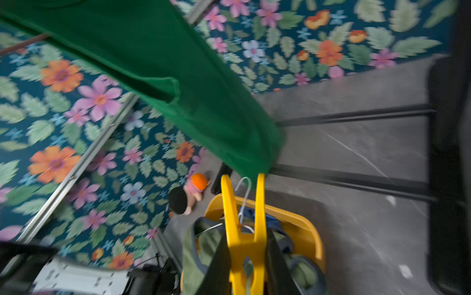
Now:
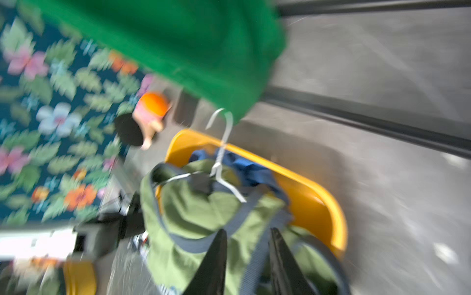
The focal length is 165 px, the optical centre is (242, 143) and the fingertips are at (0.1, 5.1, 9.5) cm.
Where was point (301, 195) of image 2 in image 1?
[301, 240]
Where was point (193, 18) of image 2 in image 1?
[231, 129]
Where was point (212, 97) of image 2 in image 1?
[240, 169]
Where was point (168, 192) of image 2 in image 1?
[205, 236]
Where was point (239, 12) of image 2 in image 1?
[255, 125]
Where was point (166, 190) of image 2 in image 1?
[203, 235]
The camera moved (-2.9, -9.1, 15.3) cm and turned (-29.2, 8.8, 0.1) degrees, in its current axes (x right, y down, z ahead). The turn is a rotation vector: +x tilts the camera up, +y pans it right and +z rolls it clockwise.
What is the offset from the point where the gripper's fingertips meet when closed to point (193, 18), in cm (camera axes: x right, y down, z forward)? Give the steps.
Match in image 1: (231, 129)
Lens distortion: small, but non-square pixels can throw off triangulation
Depth by eye ≈ 16.1 cm
Right of the camera ≈ -4.8 cm
Down from the camera ≈ -11.4 cm
Offset = (right, down, depth) − fingertips = (-4.8, -11.4, 16.1) − (0.1, 5.1, 9.5) = (-4.9, -16.5, 6.6) cm
Between the fingers? no
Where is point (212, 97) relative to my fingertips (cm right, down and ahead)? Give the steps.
Match in image 1: (240, 169)
Lens distortion: small, but non-square pixels can throw off triangulation
Depth by eye ≈ 22.5 cm
Right of the camera ≈ -4.2 cm
Down from the camera ≈ -5.9 cm
Offset = (right, down, depth) − fingertips = (-4.2, -5.9, 22.5) − (0.1, 5.1, 9.5) = (-4.3, -11.0, 13.0) cm
Between the fingers? no
